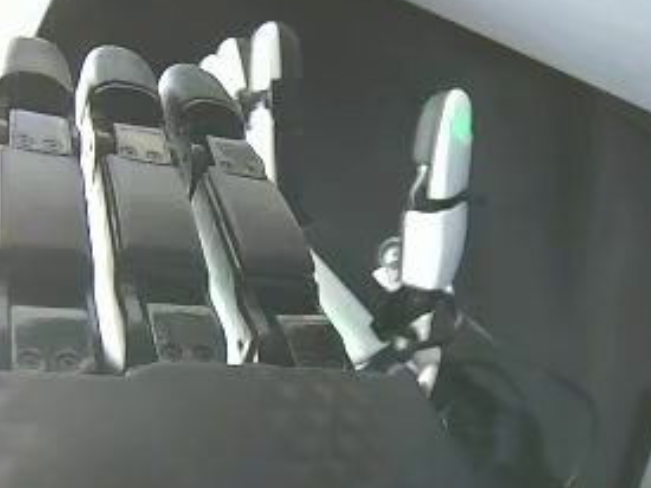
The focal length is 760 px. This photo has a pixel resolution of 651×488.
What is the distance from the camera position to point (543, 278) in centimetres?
80.3

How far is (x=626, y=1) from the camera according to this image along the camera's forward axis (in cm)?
58.2

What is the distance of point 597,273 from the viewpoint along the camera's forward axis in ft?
2.661

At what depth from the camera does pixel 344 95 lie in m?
0.810

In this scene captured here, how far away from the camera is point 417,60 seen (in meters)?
0.824

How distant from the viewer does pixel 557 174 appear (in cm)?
82.0

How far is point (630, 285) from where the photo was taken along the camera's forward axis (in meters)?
0.815

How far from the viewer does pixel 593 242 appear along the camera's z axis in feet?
2.673
